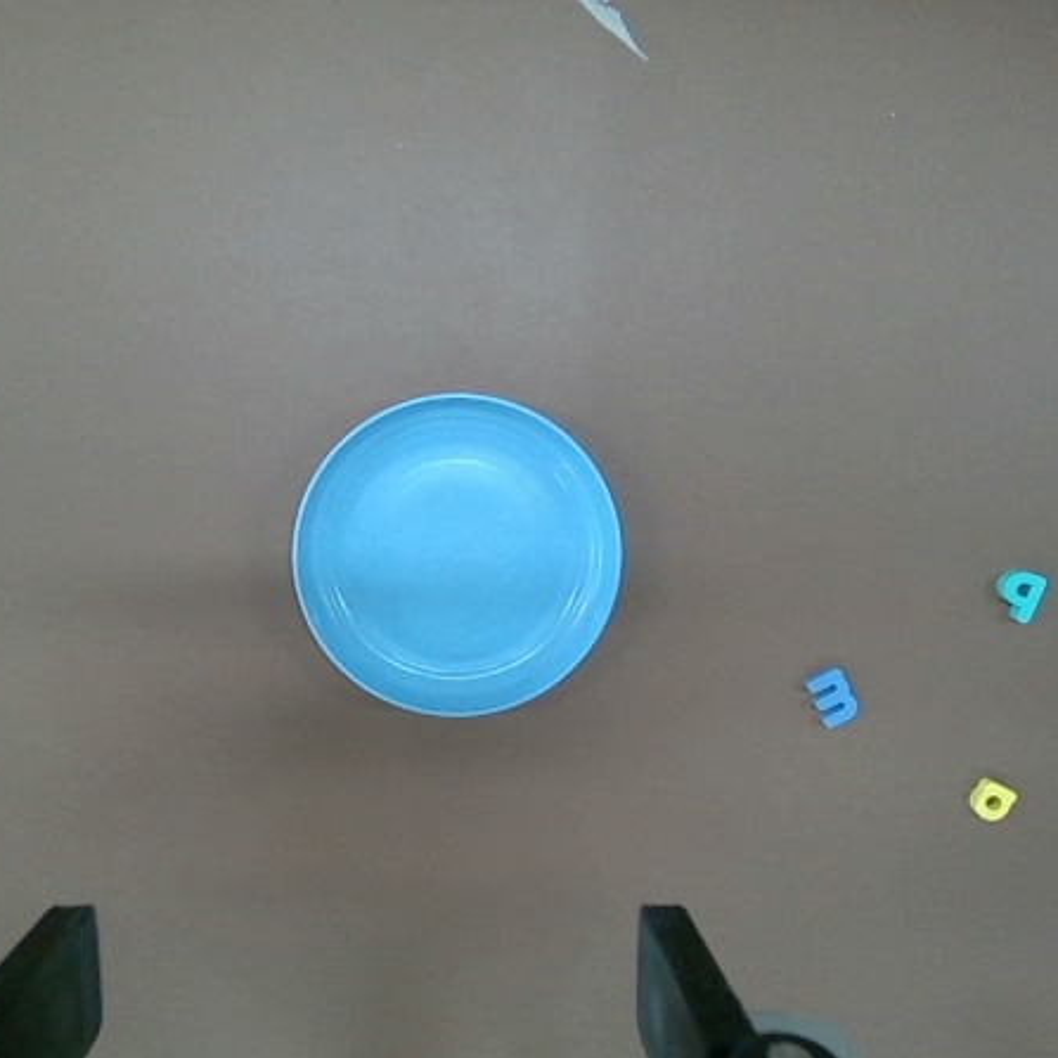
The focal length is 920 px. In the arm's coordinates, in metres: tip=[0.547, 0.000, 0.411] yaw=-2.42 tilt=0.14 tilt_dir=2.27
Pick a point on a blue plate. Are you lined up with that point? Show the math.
Blue plate: pixel (455, 557)
Where the gripper would land: (413, 525)
Gap right in the image ≈ 0.026 m
Gap up in the image ≈ -0.020 m
Image right, in the arm's axes = (cos(yaw), sin(yaw)) = (cos(-2.42), sin(-2.42)) = (-0.751, -0.661)
Image up, in the arm's axes = (-sin(yaw), cos(yaw)) = (0.661, -0.751)
Move = gap right * image right + gap up * image up = 0.026 * (-0.751, -0.661) + (-0.020) * (0.661, -0.751) = (-0.033, -0.002) m
New position = tip + move = (0.547, 0.000) + (-0.033, -0.002) = (0.514, -0.002) m
Length of the move = sqrt((-0.033)^2 + (-0.002)^2) = 0.033 m
Lined up (within 0.02 m)? 0.033 >= 0.02, so no
